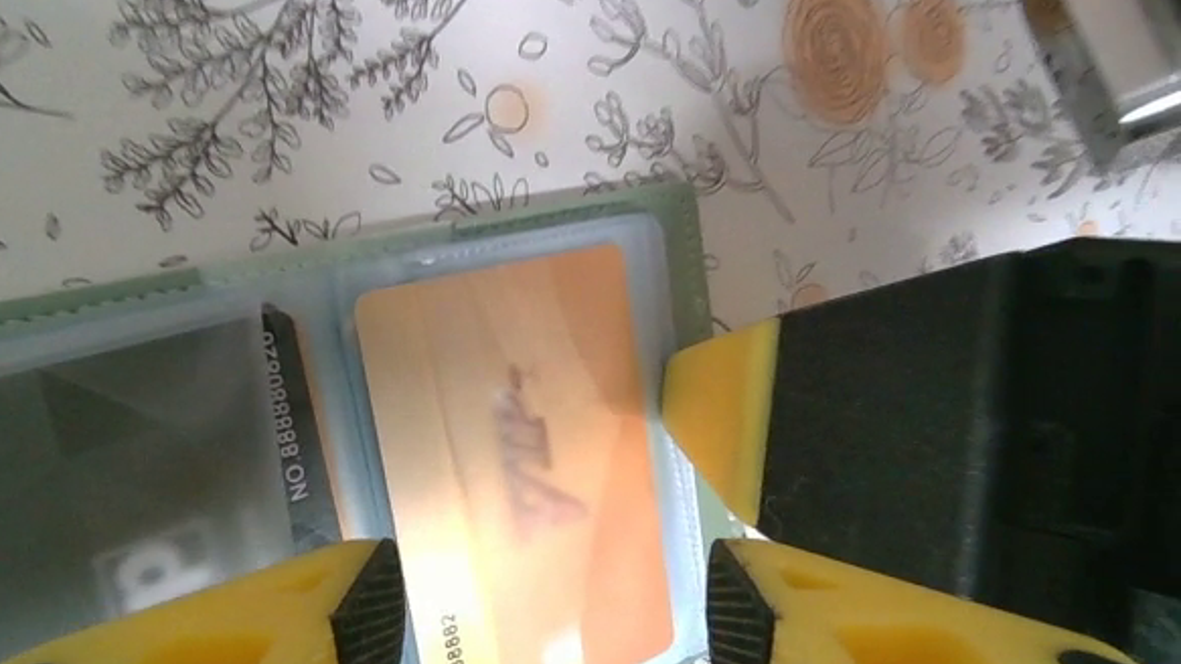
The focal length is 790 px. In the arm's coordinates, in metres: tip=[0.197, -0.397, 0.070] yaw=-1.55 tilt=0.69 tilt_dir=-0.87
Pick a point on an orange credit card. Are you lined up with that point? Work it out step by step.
Orange credit card: at (515, 478)
Going straight down, the gripper lands at: (389, 475)
Gap right in the picture ≈ 0.025 m
Gap up in the picture ≈ -0.005 m
Picture right, in the arm's axes = (cos(yaw), sin(yaw)) = (cos(-1.55), sin(-1.55)) = (0.021, -1.000)
Picture up, in the arm's axes = (-sin(yaw), cos(yaw)) = (1.000, 0.021)
Move = gap right · picture right + gap up · picture up = 0.025 · (0.021, -1.000) + (-0.005) · (1.000, 0.021) = (-0.004, -0.025) m
Target = tip + move = (0.197, -0.397) + (-0.004, -0.025) = (0.193, -0.422) m
Length of the move = √((-0.004)² + (-0.025)²) = 0.025 m
Lined up (within 0.02 m)? 0.025 ≥ 0.02, so no
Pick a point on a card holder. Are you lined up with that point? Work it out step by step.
Card holder: at (554, 233)
Going straight down, the gripper lands at: (389, 475)
Gap right in the picture ≈ 0.036 m
Gap up in the picture ≈ 0.042 m
Picture right, in the arm's axes = (cos(yaw), sin(yaw)) = (cos(-1.55), sin(-1.55)) = (0.021, -1.000)
Picture up, in the arm's axes = (-sin(yaw), cos(yaw)) = (1.000, 0.021)
Move = gap right · picture right + gap up · picture up = 0.036 · (0.021, -1.000) + 0.042 · (1.000, 0.021) = (0.043, -0.035) m
Target = tip + move = (0.197, -0.397) + (0.043, -0.035) = (0.240, -0.432) m
Length of the move = √(0.043² + (-0.035)²) = 0.055 m
Lined up (within 0.02 m)? 0.055 ≥ 0.02, so no
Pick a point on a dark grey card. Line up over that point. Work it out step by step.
Dark grey card: at (77, 499)
Going straight down, the gripper lands at: (389, 475)
Gap right in the picture ≈ -0.048 m
Gap up in the picture ≈ 0.004 m
Picture right, in the arm's axes = (cos(yaw), sin(yaw)) = (cos(-1.55), sin(-1.55)) = (0.021, -1.000)
Picture up, in the arm's axes = (-sin(yaw), cos(yaw)) = (1.000, 0.021)
Move = gap right · picture right + gap up · picture up = -0.048 · (0.021, -1.000) + 0.004 · (1.000, 0.021) = (0.003, 0.048) m
Target = tip + move = (0.197, -0.397) + (0.003, 0.048) = (0.200, -0.349) m
Length of the move = √(0.003² + 0.048²) = 0.048 m
Lined up before moving (within 0.02 m)? 0.048 ≥ 0.02, so no
